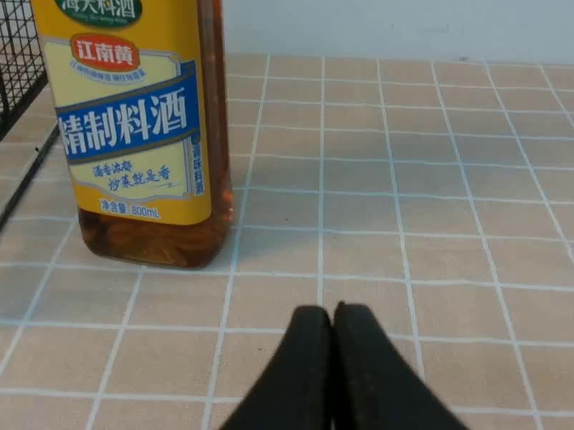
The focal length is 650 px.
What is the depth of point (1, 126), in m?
0.392
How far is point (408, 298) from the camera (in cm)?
34.2
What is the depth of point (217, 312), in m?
0.330
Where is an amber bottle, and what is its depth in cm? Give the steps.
Position in the image: (125, 94)
Endpoints: (53, 94), (224, 85)
Size in the image = sqrt((224 - 53)^2 + (94 - 85)^2) = 171 px
Real size ≈ 7.5 cm
Depth = focal length * real size / size in the image = 650 * 7.5 / 171 = 28.5 cm
